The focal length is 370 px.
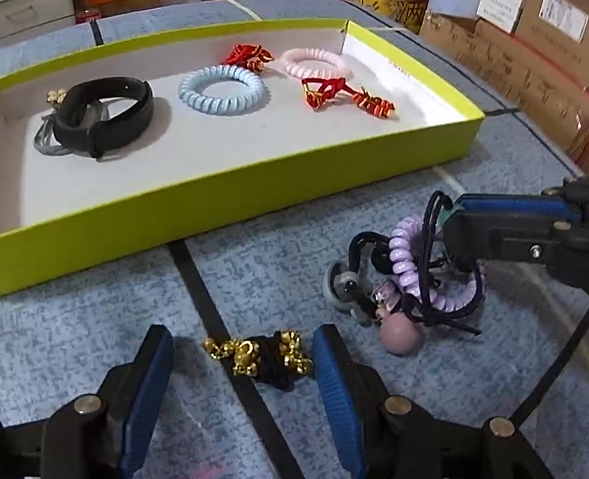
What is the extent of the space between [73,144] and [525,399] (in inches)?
9.46

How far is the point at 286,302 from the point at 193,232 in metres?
0.047

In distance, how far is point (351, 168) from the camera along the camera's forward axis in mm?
161

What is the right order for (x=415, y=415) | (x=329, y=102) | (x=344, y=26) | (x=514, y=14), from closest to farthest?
1. (x=415, y=415)
2. (x=329, y=102)
3. (x=344, y=26)
4. (x=514, y=14)

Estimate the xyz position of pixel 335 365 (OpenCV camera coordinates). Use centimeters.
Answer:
(1.2, 3.4, 9.6)

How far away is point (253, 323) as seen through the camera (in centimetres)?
12.7

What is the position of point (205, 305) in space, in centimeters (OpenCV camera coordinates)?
(-3.2, 2.4, 12.9)

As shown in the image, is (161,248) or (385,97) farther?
(385,97)

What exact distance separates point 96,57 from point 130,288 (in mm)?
164

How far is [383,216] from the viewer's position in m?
0.171

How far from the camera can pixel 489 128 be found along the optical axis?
25.0 cm

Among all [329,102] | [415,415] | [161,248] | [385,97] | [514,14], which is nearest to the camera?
[415,415]

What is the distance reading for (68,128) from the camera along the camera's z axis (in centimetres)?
15.0

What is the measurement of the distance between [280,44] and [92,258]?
21.4 cm

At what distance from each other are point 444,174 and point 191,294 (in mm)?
157

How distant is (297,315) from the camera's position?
0.433ft

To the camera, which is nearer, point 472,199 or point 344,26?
point 472,199

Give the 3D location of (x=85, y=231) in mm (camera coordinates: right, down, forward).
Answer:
(-71, -3, 111)

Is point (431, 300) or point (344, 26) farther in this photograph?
point (344, 26)

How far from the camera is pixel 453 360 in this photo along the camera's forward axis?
0.427 feet

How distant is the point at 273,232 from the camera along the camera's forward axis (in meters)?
0.153

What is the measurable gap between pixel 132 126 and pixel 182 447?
150 mm

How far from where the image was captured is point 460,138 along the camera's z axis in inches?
7.66
